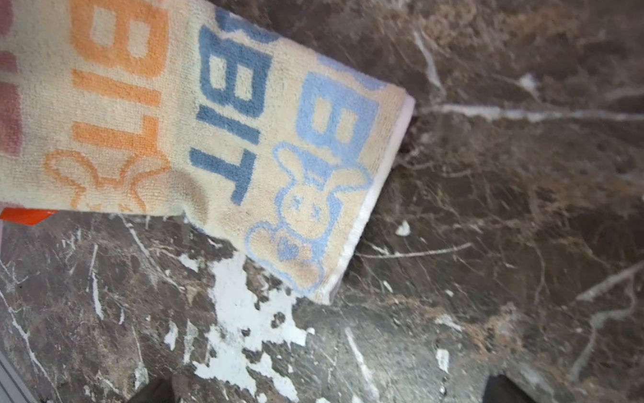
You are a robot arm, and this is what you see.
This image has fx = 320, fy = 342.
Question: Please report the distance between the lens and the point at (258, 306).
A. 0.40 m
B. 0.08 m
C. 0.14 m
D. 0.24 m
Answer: D

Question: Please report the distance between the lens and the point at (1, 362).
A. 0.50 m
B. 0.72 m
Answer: A

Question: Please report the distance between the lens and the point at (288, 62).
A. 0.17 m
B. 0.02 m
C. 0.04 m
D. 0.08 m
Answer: A

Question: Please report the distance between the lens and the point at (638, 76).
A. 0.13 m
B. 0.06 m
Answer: A

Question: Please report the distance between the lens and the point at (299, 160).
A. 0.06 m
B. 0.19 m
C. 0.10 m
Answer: B

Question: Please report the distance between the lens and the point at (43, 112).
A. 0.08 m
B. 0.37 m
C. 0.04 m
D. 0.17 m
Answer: D

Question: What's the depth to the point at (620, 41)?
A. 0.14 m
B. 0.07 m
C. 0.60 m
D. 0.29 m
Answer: A

